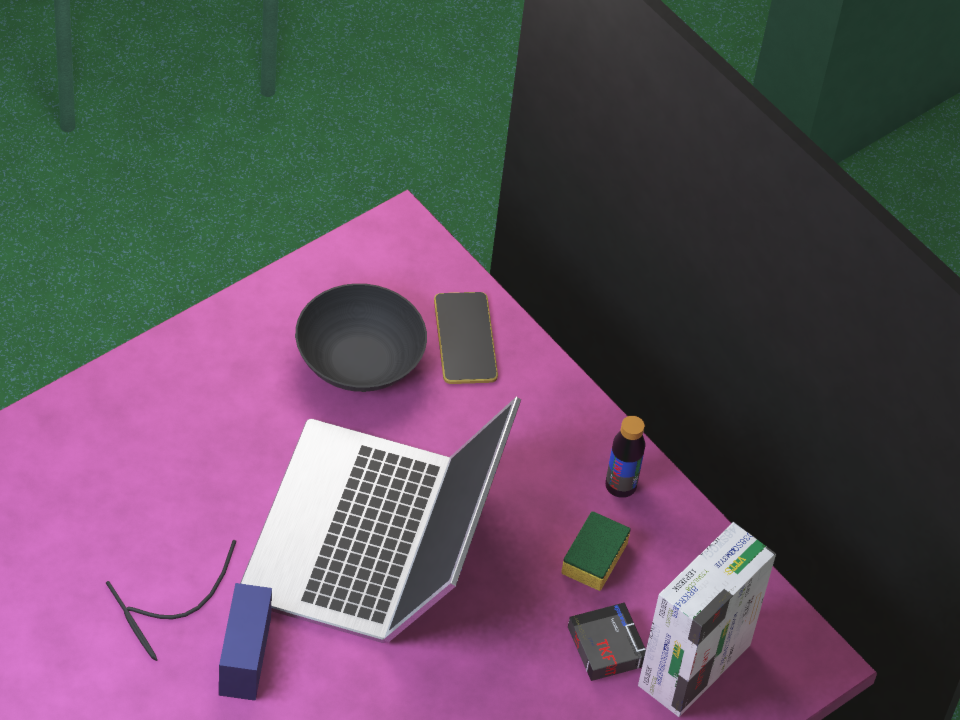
**So how far away from us is the box at (607, 641) in this picture? Round it.**
384 centimeters

**The bottle at (626, 458): less than 500 centimeters from camera? (Y/N)**
Y

**Distance of the sponge at (595, 550) from camera < 200 centimeters? (Y/N)**
N

**Is it the spot at (778, 561) or the spot at (424, 25) that's closer to the camera?**
The spot at (778, 561)

**Tell me the distance between the spot at (424, 25) and the sponge at (595, 550). Round it.**
202 centimeters

**The bottle at (626, 458) is how far from the box at (607, 641)? Round it.**
26 centimeters

